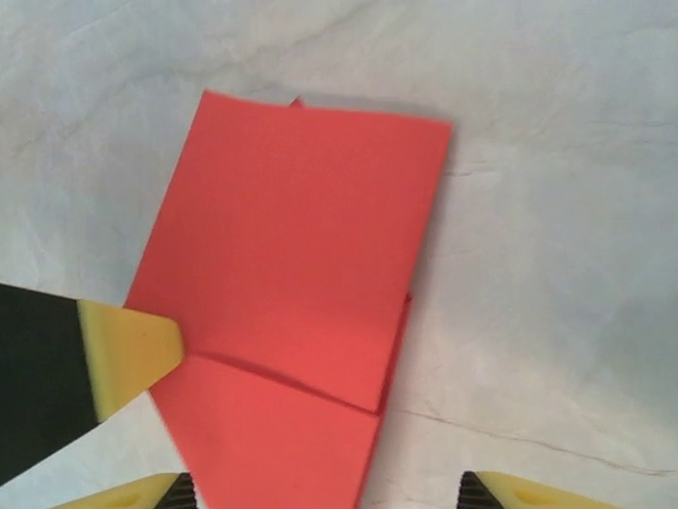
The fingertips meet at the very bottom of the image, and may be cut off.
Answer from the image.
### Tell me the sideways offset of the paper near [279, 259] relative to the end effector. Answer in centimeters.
1.7 left

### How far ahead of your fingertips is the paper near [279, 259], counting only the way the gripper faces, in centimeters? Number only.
11.3

